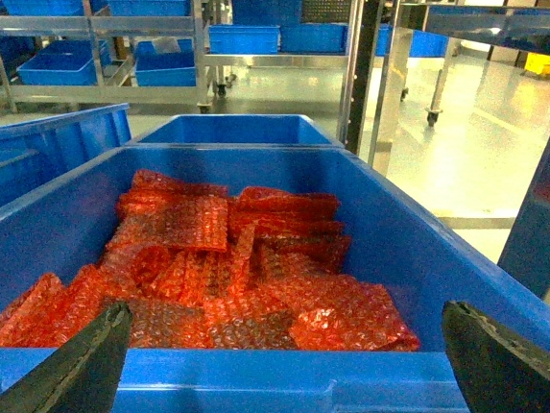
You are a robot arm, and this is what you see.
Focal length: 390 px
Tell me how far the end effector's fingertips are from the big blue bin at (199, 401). 65 millimetres
